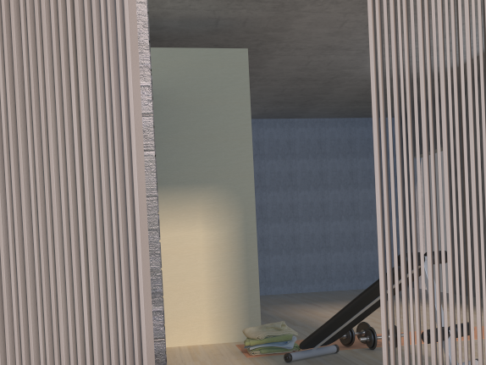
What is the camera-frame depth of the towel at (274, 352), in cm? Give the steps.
Edges: (245, 351), (296, 349)
Physical size parallel to the image plane ≈ 39.8 cm
Size in the image = √((296 - 245)² + (351 - 349)²) = 51 px
Focal length ≈ 750 px
Depth = focal length × physical size / size in the image = 750 × 39.8 / 51 = 585.3 cm
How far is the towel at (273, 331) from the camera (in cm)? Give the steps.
Edges: (243, 334), (291, 328)
Physical size parallel to the image plane ≈ 37.2 cm
Size in the image = √((291 - 243)² + (334 - 328)²) = 48 px
Depth = focal length × physical size / size in the image = 750 × 37.2 / 48 = 581.3 cm
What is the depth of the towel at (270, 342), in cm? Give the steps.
Edges: (244, 346), (295, 342)
Physical size parallel to the image plane ≈ 40.0 cm
Size in the image = √((295 - 244)² + (346 - 342)²) = 51 px
Depth = focal length × physical size / size in the image = 750 × 40.0 / 51 = 588.2 cm
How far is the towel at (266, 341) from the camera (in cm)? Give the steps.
Edges: (244, 342), (295, 337)
Physical size parallel to the image plane ≈ 40.2 cm
Size in the image = √((295 - 244)² + (342 - 337)²) = 51 px
Depth = focal length × physical size / size in the image = 750 × 40.2 / 51 = 591.2 cm
